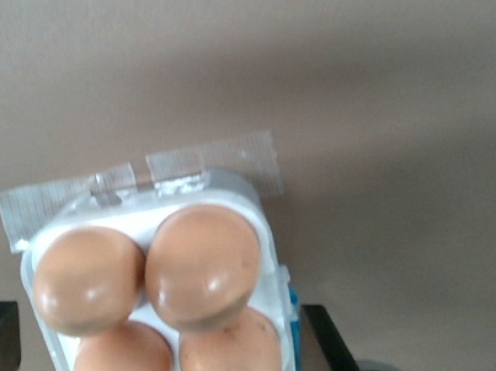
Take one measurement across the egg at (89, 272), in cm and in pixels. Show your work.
True size ≈ 3.7 cm
Opposite edges: (89, 227), (89, 333)
Size in pixels = 333 − 227 = 106 px
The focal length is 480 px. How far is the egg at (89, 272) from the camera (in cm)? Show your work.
Depth = focal length × true size / size in pixels = 480 × 3.7 / 106 = 16.8 cm
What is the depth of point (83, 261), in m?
0.169
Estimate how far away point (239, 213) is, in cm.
18.4
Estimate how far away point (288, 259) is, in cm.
22.3
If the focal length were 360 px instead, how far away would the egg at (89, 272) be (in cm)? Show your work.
Depth = focal length × true size / size in pixels = 360 × 3.7 / 106 = 12.6 cm
